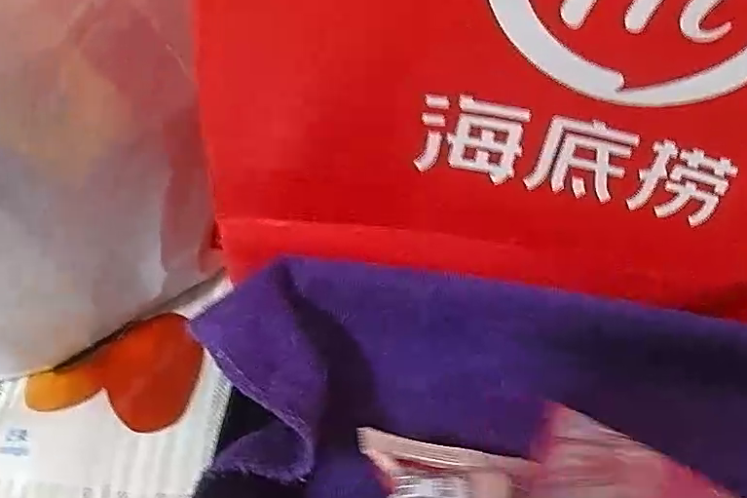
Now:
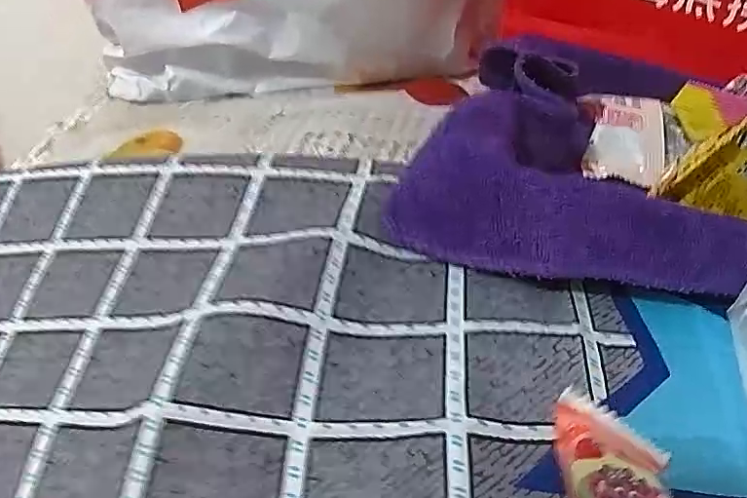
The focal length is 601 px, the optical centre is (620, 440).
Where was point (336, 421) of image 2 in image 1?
out of view
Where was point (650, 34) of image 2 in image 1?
[485, 221]
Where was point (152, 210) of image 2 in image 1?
out of view
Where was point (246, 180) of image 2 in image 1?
out of view
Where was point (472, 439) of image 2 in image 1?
out of view
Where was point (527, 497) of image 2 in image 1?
out of view
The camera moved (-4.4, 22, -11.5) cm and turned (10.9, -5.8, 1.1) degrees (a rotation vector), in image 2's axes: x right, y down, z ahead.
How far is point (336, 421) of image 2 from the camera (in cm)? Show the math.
Match in image 1: out of view, so can't triangulate
Depth ≈ 14.6 cm
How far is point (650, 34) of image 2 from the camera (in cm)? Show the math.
Match in image 1: (485, 221)
Lens distortion: too large to triangulate
Depth ≈ 30.9 cm
